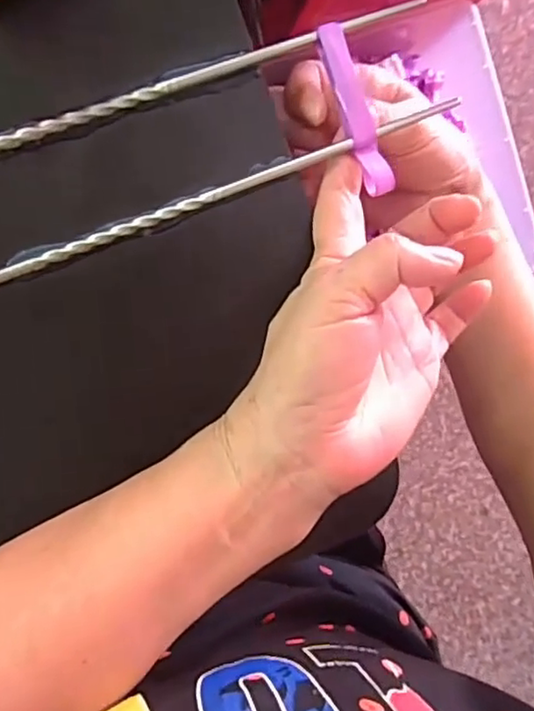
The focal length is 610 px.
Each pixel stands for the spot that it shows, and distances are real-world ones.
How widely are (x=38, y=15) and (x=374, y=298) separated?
19.3 centimetres

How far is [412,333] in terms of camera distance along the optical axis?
26.8cm

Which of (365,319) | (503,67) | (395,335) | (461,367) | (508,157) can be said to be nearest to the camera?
(365,319)

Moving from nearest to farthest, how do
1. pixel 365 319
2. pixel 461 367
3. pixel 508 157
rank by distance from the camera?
pixel 365 319 < pixel 461 367 < pixel 508 157

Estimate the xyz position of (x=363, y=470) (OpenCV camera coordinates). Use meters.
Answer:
(0.037, 0.045, 0.242)

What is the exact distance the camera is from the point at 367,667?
261mm

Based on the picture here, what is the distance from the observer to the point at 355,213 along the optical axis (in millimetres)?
269

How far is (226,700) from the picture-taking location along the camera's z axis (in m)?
0.23

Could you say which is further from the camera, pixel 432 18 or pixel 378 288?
pixel 432 18

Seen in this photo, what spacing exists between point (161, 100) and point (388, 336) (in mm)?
137

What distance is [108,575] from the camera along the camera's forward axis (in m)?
0.23

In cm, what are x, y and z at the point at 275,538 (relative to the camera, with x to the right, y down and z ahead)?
(0.3, 7.3, 24.6)

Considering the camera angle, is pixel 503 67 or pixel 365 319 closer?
pixel 365 319

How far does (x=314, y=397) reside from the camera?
0.736ft

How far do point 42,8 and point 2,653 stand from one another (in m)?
0.26

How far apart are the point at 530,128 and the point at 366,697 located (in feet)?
3.71

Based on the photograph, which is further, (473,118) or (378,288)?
(473,118)

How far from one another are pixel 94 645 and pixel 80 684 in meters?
0.02

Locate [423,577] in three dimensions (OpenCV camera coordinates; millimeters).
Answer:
(287, 411, 1153)

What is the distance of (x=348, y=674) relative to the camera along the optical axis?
0.829 ft

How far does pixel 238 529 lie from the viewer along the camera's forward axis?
0.23 meters

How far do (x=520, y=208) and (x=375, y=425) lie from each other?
0.52m

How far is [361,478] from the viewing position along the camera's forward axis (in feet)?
0.80
